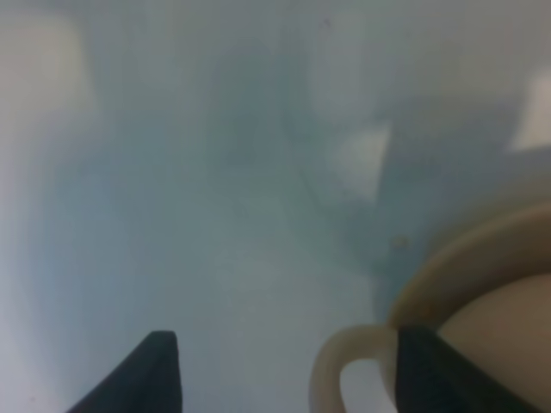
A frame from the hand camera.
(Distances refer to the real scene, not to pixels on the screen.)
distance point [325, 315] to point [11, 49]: 13.4 cm
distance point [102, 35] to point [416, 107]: 9.1 cm
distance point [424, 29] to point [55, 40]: 10.5 cm
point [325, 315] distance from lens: 18.9 cm
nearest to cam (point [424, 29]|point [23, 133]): point [424, 29]
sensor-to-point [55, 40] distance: 15.4 cm
